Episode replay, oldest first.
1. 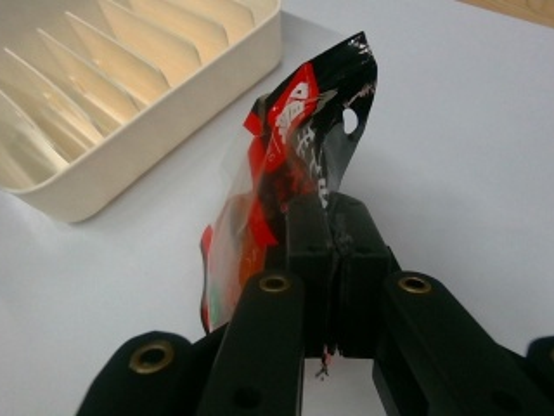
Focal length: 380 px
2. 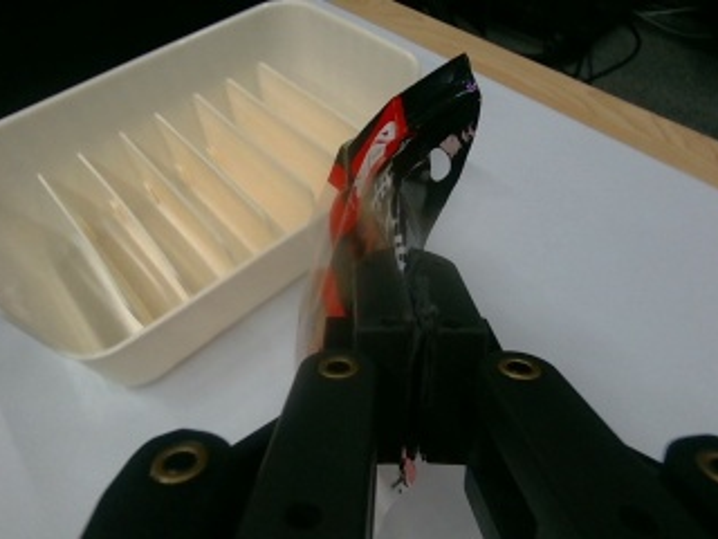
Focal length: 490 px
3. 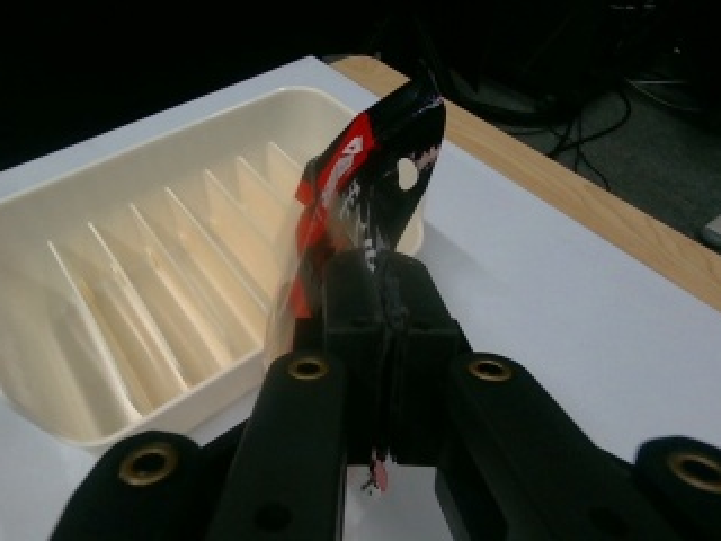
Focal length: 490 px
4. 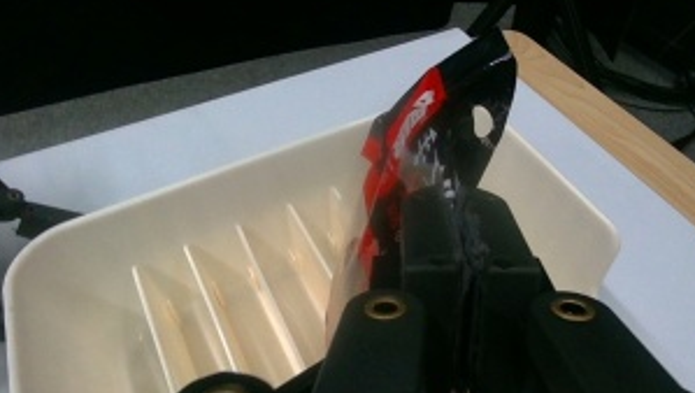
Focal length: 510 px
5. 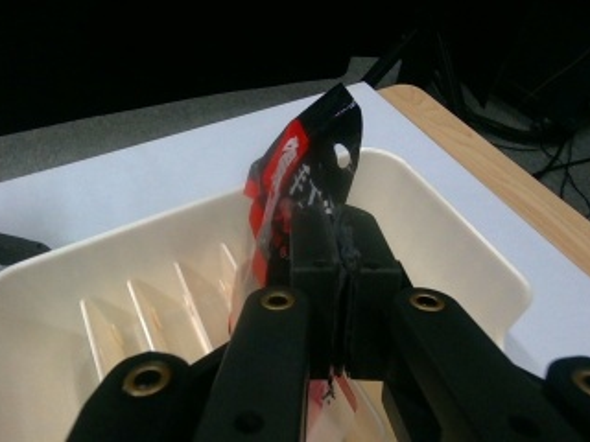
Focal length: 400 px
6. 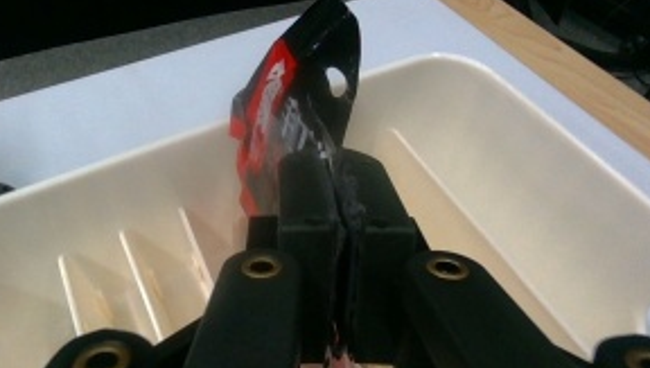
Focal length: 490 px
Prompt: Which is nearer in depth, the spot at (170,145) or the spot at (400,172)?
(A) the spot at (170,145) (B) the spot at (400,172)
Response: (A) the spot at (170,145)

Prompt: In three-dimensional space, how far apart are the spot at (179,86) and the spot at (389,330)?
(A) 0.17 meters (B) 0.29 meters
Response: (B) 0.29 meters

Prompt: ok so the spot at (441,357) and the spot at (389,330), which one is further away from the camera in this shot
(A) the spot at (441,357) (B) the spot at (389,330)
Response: (B) the spot at (389,330)

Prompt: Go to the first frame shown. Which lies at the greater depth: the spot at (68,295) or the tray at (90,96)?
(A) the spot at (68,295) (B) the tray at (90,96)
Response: (B) the tray at (90,96)

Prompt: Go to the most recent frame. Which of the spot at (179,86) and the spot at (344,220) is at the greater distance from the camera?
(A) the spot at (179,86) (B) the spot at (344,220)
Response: (A) the spot at (179,86)

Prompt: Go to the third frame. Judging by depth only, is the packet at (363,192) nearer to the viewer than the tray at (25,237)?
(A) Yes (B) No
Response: (A) Yes

